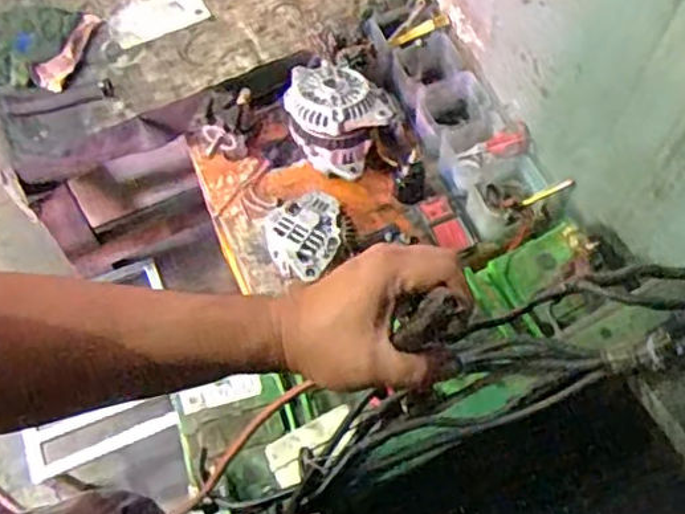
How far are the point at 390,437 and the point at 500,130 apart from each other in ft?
2.118

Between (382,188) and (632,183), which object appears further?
(382,188)

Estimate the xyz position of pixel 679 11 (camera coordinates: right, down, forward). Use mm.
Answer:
(353, -258, 776)

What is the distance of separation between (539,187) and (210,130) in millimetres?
528

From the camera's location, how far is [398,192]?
1224 mm

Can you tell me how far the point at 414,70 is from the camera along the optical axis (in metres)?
1.322

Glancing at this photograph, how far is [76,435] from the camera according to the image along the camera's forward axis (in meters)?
1.352

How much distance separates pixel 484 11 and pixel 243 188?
483 millimetres

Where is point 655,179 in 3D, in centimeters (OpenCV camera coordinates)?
(39.6, -9.8, 94.1)

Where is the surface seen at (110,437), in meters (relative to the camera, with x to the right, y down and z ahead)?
(-0.409, 0.319, 1.353)

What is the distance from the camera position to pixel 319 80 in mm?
1193

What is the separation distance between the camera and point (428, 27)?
1.311 metres

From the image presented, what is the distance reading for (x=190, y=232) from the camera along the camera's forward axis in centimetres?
168.8

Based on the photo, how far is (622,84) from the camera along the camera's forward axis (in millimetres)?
928

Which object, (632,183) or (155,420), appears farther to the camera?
(155,420)

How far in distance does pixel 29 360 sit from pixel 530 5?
83.3 centimetres

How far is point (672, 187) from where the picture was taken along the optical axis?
91.6 centimetres

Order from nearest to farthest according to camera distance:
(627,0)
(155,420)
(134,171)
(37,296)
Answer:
1. (37,296)
2. (627,0)
3. (155,420)
4. (134,171)

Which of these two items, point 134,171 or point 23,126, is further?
point 134,171

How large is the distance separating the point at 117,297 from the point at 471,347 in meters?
0.425

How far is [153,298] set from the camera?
501 millimetres

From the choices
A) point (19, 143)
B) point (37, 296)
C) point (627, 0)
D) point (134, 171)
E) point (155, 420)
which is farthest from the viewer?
point (134, 171)

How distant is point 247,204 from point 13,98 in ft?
1.300
